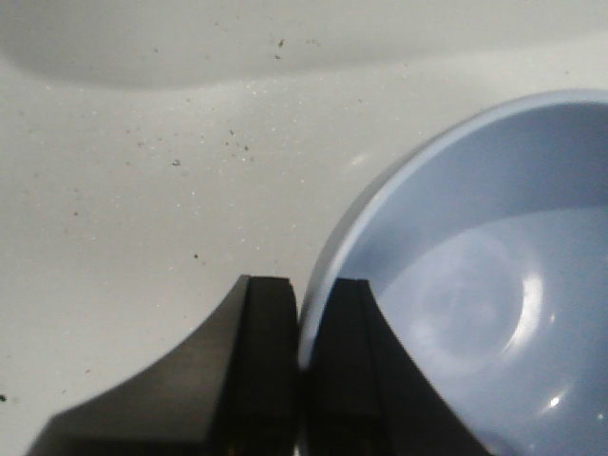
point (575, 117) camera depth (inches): 5.0
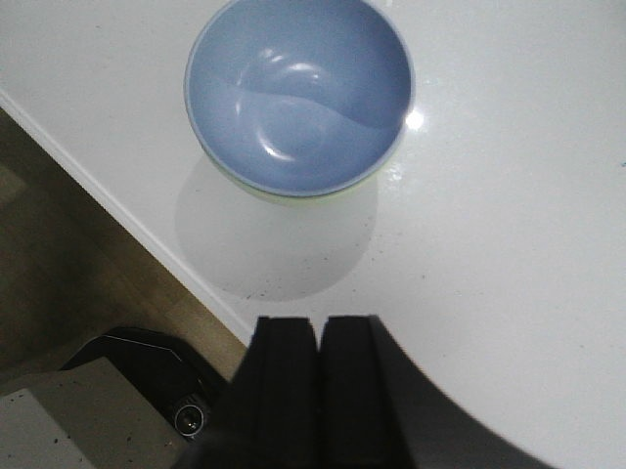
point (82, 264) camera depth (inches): 42.4
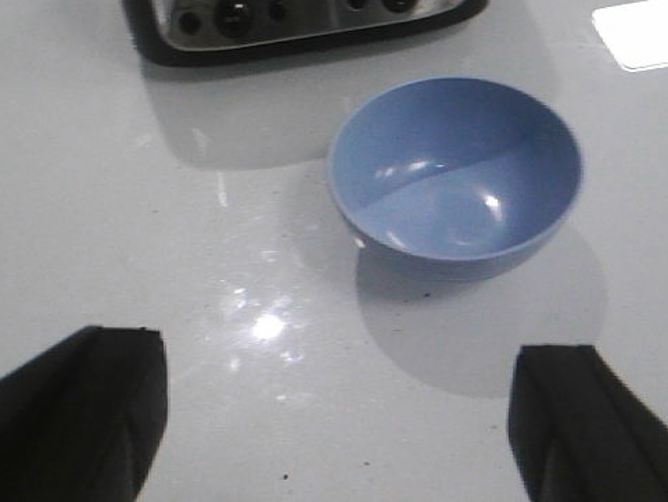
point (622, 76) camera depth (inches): 18.4
